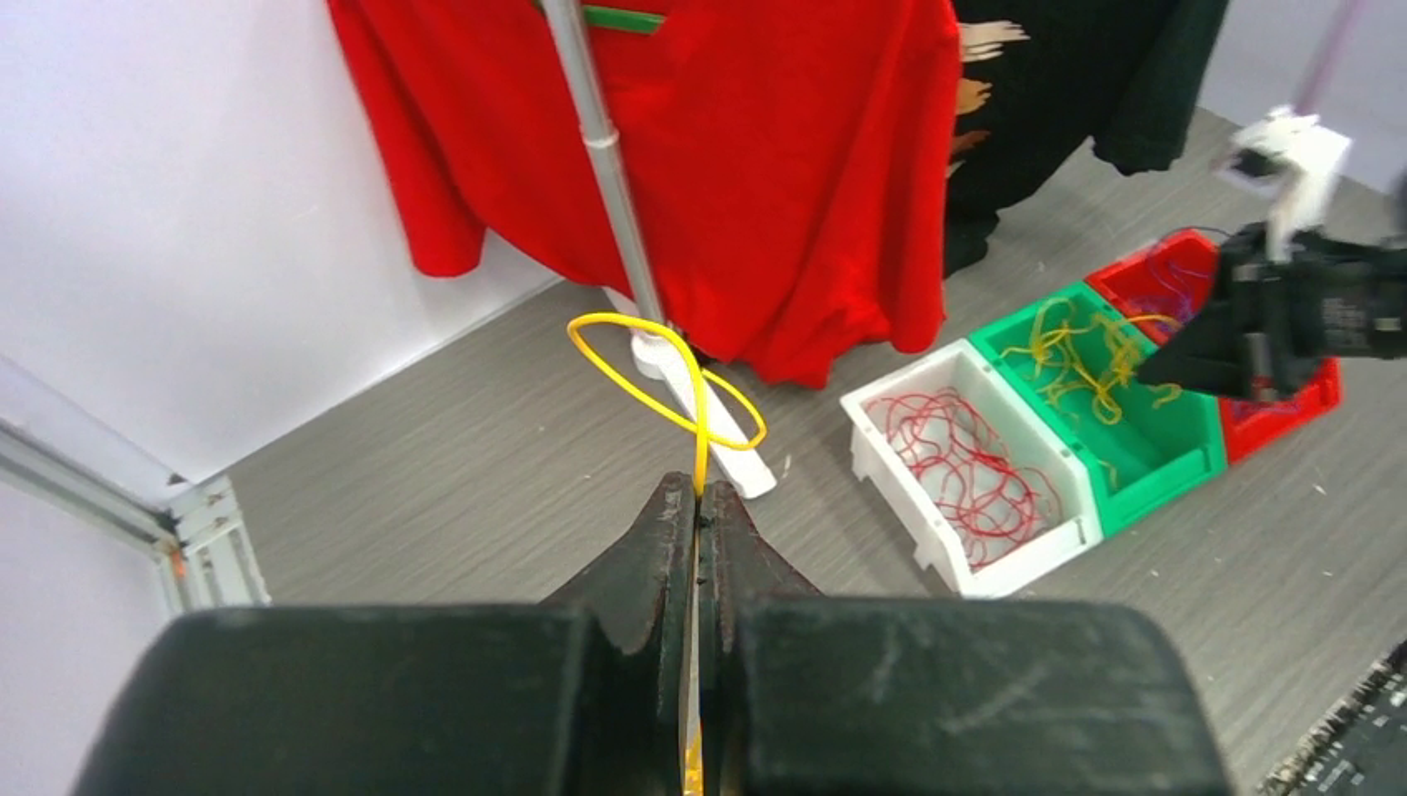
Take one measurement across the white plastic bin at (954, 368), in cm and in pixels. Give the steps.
Real size ≈ 18.4 cm
Opposite edges: (899, 371), (1043, 575)
Size in the image = √((1043 − 899)² + (575 − 371)²) = 250 px
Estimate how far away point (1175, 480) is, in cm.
54.0
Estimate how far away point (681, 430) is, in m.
0.658
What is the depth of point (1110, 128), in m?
0.571
